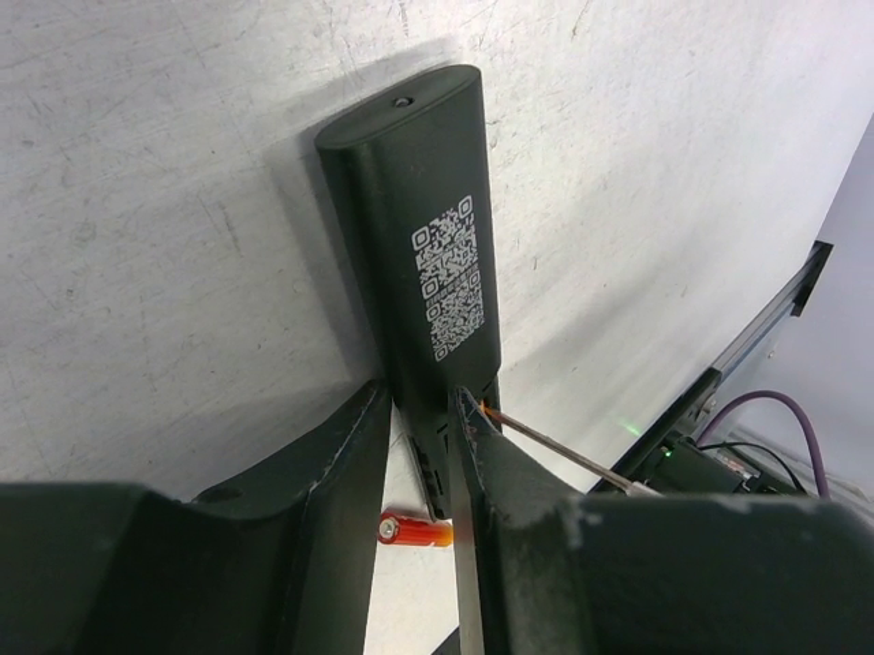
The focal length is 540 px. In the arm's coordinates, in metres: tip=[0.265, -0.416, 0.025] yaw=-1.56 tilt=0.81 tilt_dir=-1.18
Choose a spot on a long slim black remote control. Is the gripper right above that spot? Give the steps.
Long slim black remote control: at (410, 234)
Going straight down, the gripper lands at: (416, 395)
Offset right in the image ≈ -0.006 m
Offset up in the image ≈ 0.053 m
Image right, in the arm's axes = (cos(yaw), sin(yaw)) = (cos(-1.56), sin(-1.56)) = (0.011, -1.000)
Image up, in the arm's axes = (-sin(yaw), cos(yaw)) = (1.000, 0.011)
Move = offset right · image right + offset up · image up = -0.006 · (0.011, -1.000) + 0.053 · (1.000, 0.011) = (0.053, 0.007) m
Goal = tip + move = (0.265, -0.416) + (0.053, 0.007) = (0.318, -0.409) m
Distance to move = √(0.053² + 0.007²) = 0.053 m
Lined up (within 0.02 m)? 0.053 ≥ 0.02, so no
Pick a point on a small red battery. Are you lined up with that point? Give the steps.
Small red battery: at (413, 528)
Going straight down, the gripper lands at: (416, 395)
Offset right in the image ≈ -0.002 m
Offset up in the image ≈ -0.062 m
Image right, in the arm's axes = (cos(yaw), sin(yaw)) = (cos(-1.56), sin(-1.56)) = (0.011, -1.000)
Image up, in the arm's axes = (-sin(yaw), cos(yaw)) = (1.000, 0.011)
Move = offset right · image right + offset up · image up = -0.002 · (0.011, -1.000) + (-0.062) · (1.000, 0.011) = (-0.062, 0.001) m
Goal = tip + move = (0.265, -0.416) + (-0.062, 0.001) = (0.203, -0.415) m
Distance to move = √((-0.062)² + 0.001²) = 0.062 m
Lined up (within 0.02 m)? 0.062 ≥ 0.02, so no
